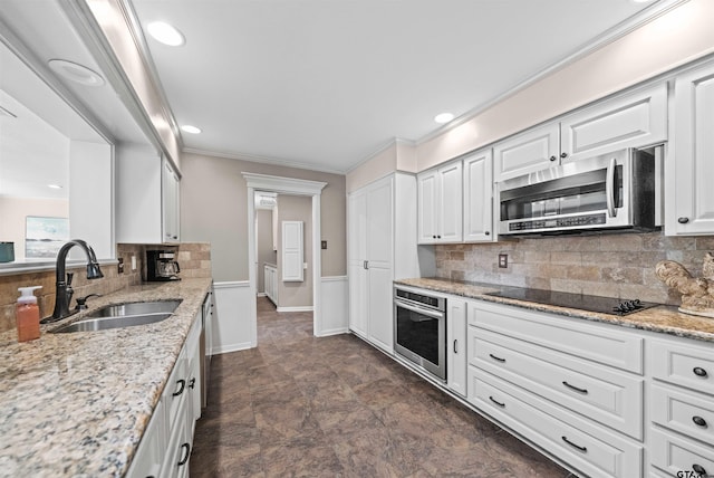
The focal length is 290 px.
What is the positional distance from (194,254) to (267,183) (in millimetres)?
1247

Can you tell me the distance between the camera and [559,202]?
6.31ft

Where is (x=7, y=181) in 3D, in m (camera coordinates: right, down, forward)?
(-1.54, -0.25, 1.26)

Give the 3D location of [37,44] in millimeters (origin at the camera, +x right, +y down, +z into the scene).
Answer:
(-1223, -745, 1096)

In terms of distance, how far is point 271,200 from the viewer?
246 inches

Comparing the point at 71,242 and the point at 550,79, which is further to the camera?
the point at 550,79

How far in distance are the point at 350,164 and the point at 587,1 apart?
295cm

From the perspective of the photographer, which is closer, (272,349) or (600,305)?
(600,305)

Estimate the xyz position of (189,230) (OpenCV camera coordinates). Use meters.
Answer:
(-2.01, -0.10, 3.42)

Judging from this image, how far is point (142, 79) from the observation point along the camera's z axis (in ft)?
5.66

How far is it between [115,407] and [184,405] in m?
0.77

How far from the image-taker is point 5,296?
1187 millimetres

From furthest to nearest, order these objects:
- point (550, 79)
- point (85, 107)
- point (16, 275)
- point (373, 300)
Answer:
point (373, 300), point (550, 79), point (85, 107), point (16, 275)

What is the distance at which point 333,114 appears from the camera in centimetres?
263

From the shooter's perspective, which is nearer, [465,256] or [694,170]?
[694,170]

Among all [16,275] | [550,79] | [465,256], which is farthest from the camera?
[465,256]

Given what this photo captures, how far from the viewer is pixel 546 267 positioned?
2.29m

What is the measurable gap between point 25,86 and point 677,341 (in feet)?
10.1

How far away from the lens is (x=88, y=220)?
2039mm

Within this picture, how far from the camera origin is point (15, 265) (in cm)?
121

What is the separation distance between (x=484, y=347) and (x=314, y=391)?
150 cm

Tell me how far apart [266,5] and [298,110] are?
108cm

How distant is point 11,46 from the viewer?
1.05m
